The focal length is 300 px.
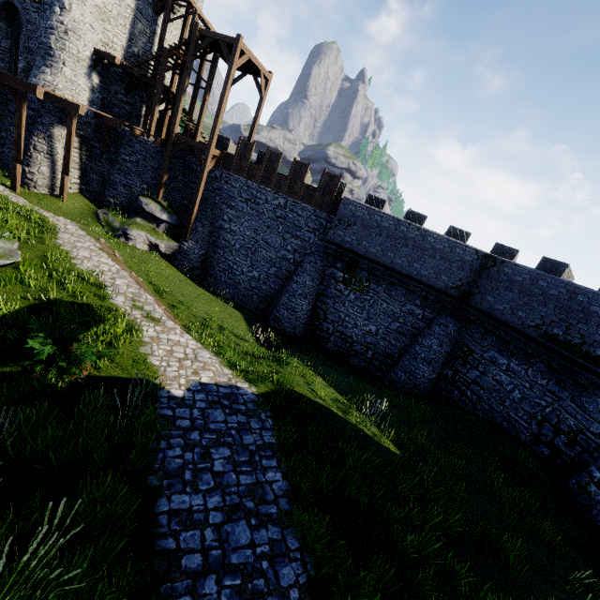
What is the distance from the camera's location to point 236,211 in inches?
783

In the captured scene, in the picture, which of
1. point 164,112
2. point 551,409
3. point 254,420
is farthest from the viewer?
point 164,112

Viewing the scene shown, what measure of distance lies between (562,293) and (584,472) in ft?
21.4

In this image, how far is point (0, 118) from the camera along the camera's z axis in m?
20.1

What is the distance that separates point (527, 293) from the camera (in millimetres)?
13180

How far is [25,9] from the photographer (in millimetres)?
18484

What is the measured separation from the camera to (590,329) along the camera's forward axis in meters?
11.2

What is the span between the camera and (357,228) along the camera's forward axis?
1692cm

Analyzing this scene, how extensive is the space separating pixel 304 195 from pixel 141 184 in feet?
37.7

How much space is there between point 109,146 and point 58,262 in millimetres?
13917

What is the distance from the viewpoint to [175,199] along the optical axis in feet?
68.2

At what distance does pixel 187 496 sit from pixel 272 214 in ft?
53.5

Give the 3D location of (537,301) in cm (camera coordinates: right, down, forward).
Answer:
(1014, 6, 1280)

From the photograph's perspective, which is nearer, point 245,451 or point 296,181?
point 245,451

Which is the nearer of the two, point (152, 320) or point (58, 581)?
point (58, 581)

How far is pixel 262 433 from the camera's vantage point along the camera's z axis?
7.58 meters

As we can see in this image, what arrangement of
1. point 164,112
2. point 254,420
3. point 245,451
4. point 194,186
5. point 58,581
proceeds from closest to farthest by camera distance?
point 58,581, point 245,451, point 254,420, point 194,186, point 164,112

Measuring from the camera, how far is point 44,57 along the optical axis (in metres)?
18.5

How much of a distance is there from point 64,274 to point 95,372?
5636 millimetres

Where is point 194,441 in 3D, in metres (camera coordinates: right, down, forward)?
(-2.33, 3.11, 6.62)

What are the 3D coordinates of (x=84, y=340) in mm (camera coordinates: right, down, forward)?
(-5385, 1021, 7508)

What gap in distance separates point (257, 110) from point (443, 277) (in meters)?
16.8

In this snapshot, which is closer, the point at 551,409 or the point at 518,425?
the point at 551,409
